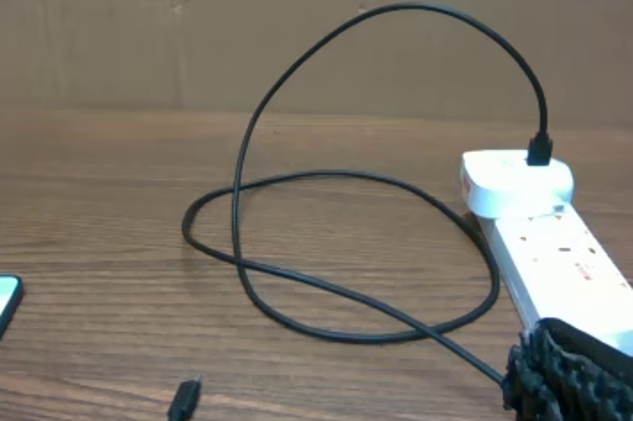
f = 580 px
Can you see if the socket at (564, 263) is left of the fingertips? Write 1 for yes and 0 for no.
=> 0
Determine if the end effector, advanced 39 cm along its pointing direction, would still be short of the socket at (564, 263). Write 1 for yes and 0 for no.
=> 0
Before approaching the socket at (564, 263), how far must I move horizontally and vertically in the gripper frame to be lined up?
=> right 19.0 cm, then down 14.4 cm
